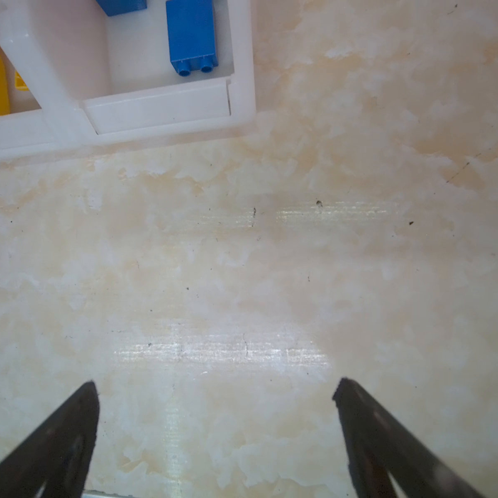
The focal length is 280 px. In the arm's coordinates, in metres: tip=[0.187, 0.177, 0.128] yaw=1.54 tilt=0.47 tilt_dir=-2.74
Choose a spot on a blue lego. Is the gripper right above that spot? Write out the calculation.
Blue lego: at (187, 56)
Going straight down, the gripper lands at: (246, 302)
Error right in the image ≈ -0.037 m
Error up in the image ≈ 0.161 m
Image right, in the arm's axes = (cos(yaw), sin(yaw)) = (cos(1.54), sin(1.54)) = (0.031, 1.000)
Image up, in the arm's axes = (-sin(yaw), cos(yaw)) = (-1.000, 0.031)
Move = error right · image right + error up · image up = -0.037 · (0.031, 1.000) + 0.161 · (-1.000, 0.031) = (-0.162, -0.032) m
Goal = tip + move = (0.187, 0.177) + (-0.162, -0.032) = (0.025, 0.145) m
Length of the move = √((-0.162)² + (-0.032)²) = 0.165 m
Lined up (within 0.02 m)? 0.165 ≥ 0.02, so no
